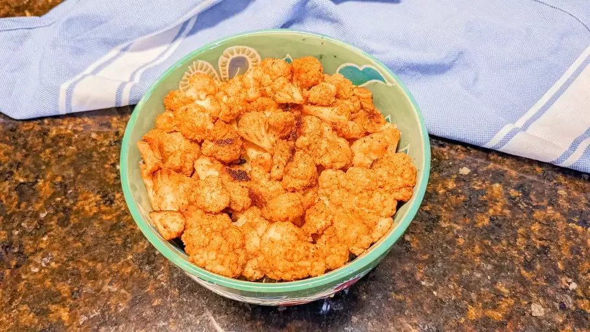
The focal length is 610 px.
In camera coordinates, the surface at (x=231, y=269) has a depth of 0.330m.
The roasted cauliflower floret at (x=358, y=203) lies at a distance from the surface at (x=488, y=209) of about 0.125m.
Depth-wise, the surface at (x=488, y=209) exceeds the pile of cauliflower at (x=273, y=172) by 0.071m.
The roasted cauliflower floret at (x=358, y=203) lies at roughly 0.357m from the camera.
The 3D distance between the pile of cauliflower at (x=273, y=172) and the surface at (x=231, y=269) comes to 0.065m.
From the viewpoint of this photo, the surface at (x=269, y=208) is 0.348m away.
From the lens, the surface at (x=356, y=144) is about 0.376m away.
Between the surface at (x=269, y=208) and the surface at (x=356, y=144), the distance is 0.071m.
